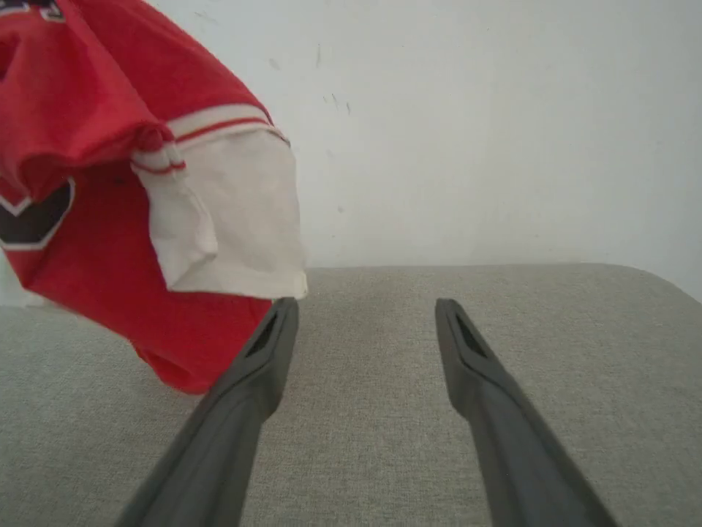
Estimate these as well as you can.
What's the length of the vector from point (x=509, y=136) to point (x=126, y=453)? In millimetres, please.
555 millimetres.
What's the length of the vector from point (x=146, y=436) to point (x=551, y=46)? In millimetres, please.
603 millimetres.
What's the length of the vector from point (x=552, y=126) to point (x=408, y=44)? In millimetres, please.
231 millimetres.
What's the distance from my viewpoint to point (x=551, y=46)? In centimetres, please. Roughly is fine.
45 centimetres.
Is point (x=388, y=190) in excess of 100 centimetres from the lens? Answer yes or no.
No.
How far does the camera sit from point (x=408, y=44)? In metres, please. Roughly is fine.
0.47 metres.
